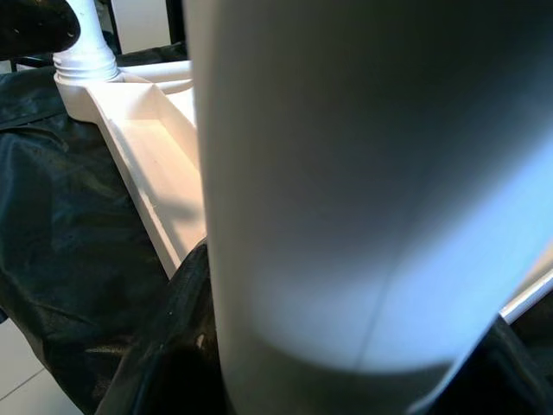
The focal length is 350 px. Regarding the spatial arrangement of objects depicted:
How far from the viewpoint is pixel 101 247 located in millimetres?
186

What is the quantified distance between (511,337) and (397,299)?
2.7 cm

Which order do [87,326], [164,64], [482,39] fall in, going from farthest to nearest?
[164,64] → [87,326] → [482,39]

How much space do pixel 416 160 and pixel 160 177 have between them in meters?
0.207

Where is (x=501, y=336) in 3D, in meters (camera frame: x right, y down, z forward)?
(0.039, 0.024, 0.061)

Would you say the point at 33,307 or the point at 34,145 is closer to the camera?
the point at 33,307

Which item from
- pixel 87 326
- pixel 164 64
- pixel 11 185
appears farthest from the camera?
pixel 164 64

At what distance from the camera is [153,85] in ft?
0.938

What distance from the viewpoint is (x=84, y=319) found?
15.2 cm

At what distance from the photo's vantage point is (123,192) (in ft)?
0.738

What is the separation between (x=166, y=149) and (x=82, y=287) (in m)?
0.123

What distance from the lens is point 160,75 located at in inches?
12.43

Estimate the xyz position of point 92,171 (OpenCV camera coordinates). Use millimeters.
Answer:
(-127, -21, 240)

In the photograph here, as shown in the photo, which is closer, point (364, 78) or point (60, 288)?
point (364, 78)

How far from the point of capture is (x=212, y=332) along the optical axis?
6.2 centimetres

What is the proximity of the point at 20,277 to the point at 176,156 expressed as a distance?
0.122 m

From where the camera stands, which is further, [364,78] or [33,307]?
[33,307]

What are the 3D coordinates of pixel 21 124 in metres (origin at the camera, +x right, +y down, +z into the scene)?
(-0.209, -0.063, 0.284)

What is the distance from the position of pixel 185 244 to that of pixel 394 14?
0.163 metres

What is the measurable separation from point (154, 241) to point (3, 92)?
0.260 metres

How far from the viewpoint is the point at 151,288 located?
0.169 m

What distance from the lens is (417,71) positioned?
0.038m

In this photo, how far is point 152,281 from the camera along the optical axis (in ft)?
0.565
